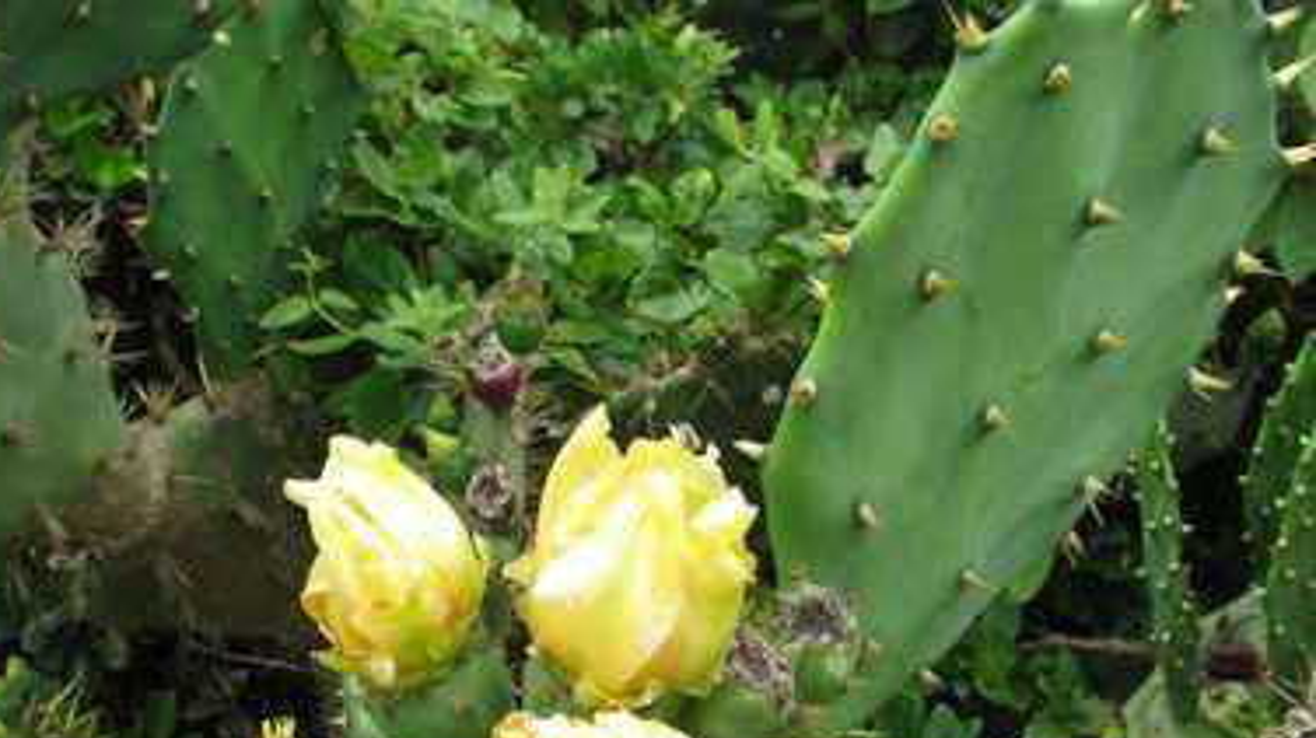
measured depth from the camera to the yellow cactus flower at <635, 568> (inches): 29
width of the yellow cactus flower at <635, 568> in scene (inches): 2
